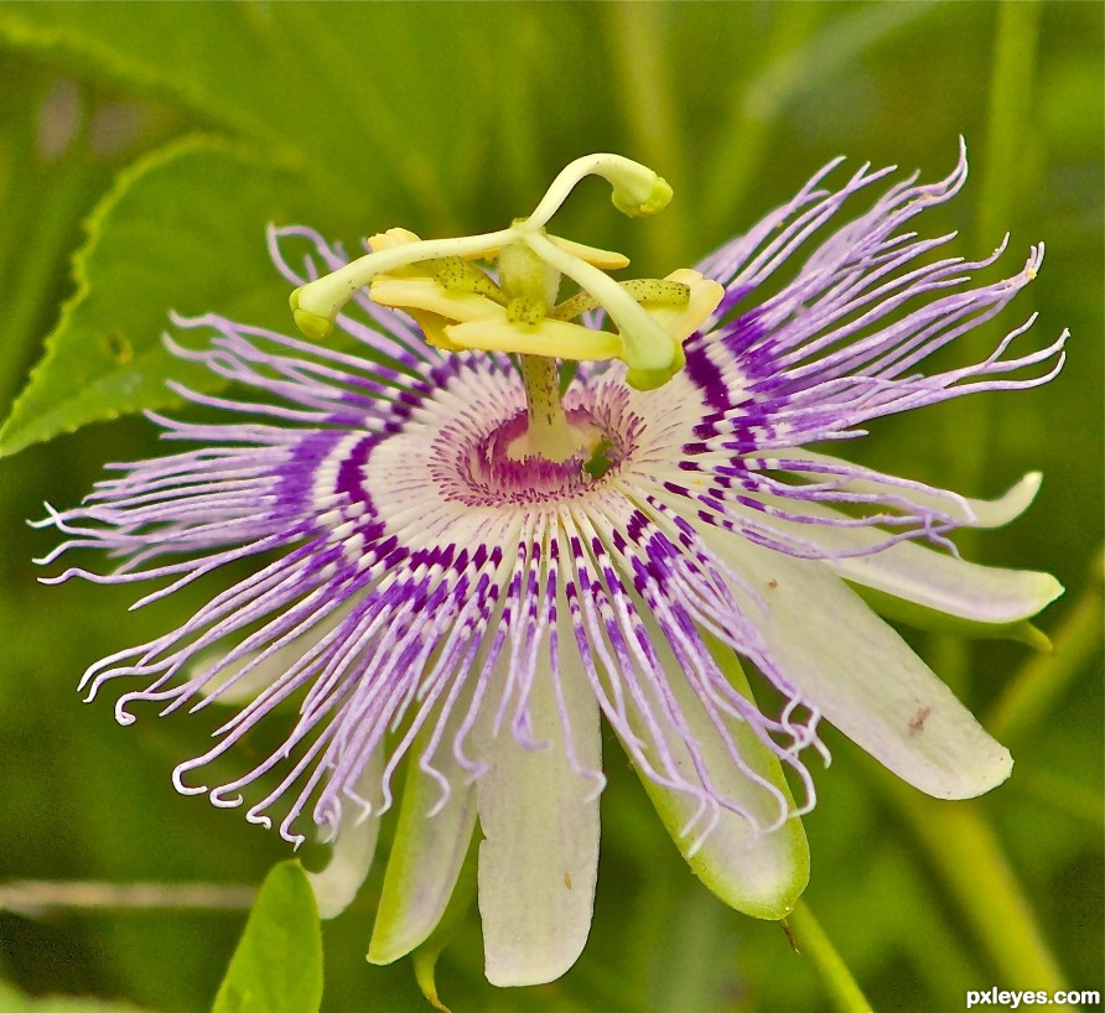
Physically, the yellow anther seen at (537, 339) is about 1.2 cm in length.
The physical width of the white petal seen at (540, 836) comes out to 0.7 cm.
